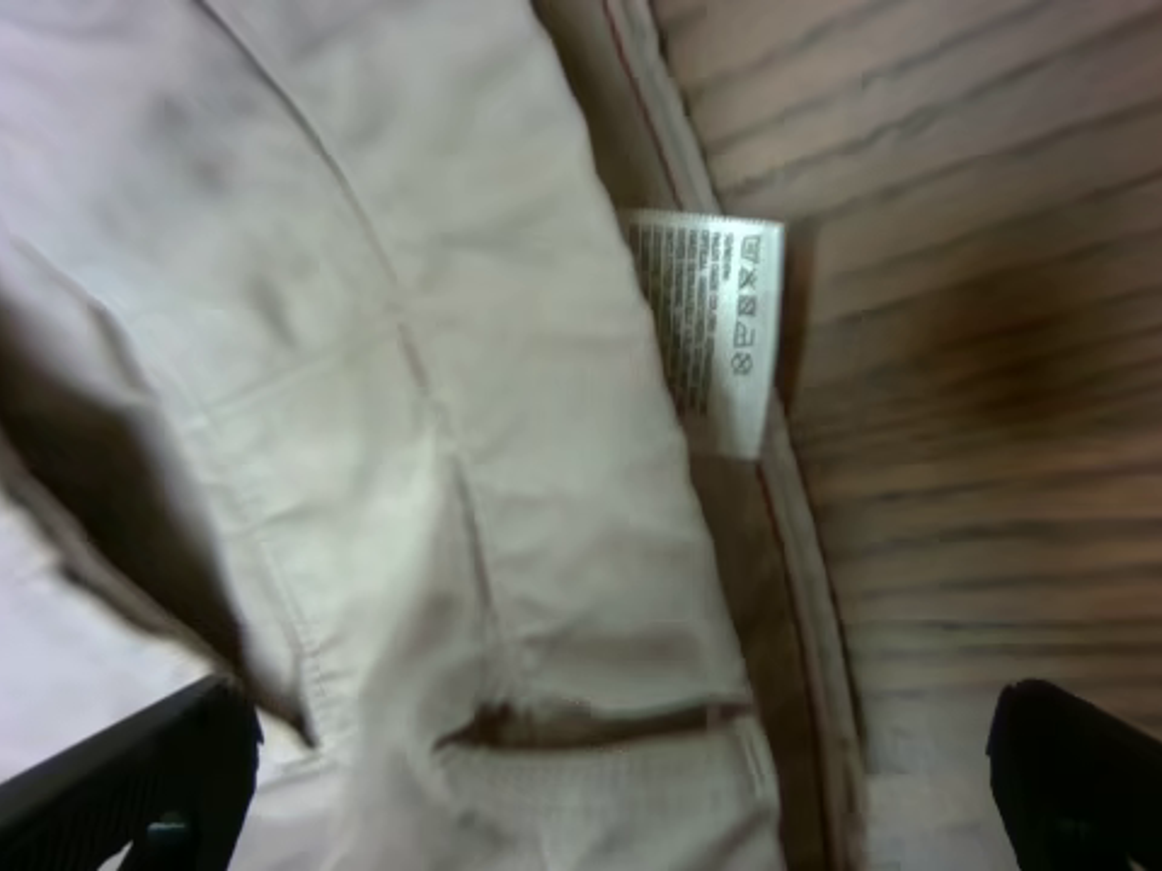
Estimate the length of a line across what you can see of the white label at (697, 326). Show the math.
Physical size ~ 4.2 cm
Edge pixels: (691, 445), (704, 216)
Apparent size = sqrt((704 - 691)**2 + (445 - 216)**2) = 229 px
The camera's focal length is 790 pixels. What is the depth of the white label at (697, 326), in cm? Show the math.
Depth = focal length * physical size / apparent size = 790 * 4.2 / 229 = 14.5 cm
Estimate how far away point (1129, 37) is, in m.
0.116
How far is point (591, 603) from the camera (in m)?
0.160
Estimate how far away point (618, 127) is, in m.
0.141
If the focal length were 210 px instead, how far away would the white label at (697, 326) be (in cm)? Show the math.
Depth = focal length * physical size / apparent size = 210 * 4.2 / 229 = 3.9 cm
